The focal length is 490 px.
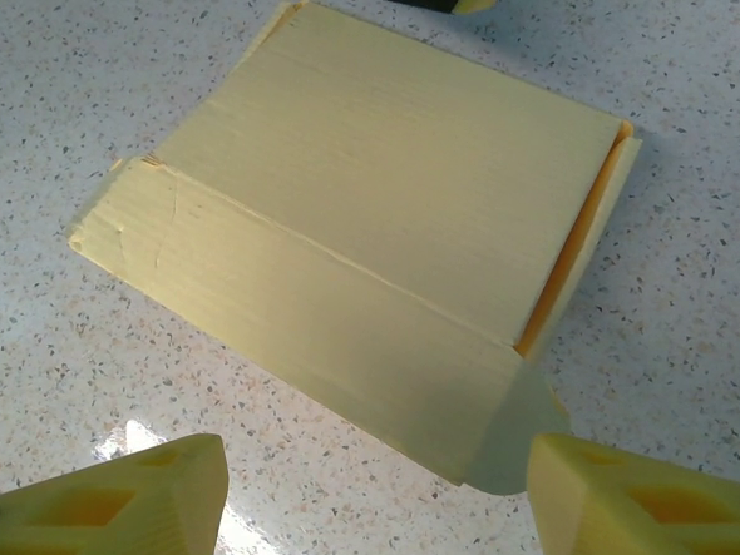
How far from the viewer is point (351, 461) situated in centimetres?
20.0

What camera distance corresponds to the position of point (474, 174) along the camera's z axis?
6.78 inches

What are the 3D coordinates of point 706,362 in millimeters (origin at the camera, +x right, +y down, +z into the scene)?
(131, 33, 190)

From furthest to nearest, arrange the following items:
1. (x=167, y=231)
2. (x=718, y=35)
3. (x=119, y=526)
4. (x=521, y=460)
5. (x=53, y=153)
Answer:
(x=53, y=153)
(x=718, y=35)
(x=167, y=231)
(x=521, y=460)
(x=119, y=526)

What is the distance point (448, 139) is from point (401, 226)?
40 mm

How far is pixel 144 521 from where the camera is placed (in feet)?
0.21

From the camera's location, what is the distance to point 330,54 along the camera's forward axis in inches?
7.71

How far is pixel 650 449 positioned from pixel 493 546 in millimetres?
70

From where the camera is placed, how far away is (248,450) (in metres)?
0.21

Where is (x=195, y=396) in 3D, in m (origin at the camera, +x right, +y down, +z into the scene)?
(-0.077, 0.053, 0.216)

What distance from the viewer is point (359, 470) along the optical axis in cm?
19.9

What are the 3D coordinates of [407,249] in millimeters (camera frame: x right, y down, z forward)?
(12, -9, 160)

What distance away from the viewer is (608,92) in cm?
22.4

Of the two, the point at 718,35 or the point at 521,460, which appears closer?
the point at 521,460

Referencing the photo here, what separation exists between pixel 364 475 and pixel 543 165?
0.14 meters

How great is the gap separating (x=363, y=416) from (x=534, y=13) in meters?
0.21

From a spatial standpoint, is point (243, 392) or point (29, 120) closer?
point (243, 392)

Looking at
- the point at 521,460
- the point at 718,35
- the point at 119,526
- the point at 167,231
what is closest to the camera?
the point at 119,526

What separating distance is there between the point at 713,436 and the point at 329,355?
150mm

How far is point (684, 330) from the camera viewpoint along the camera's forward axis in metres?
0.19

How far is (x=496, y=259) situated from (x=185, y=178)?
10.9 cm

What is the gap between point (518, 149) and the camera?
6.92 inches

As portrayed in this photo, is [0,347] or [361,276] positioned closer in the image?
[361,276]
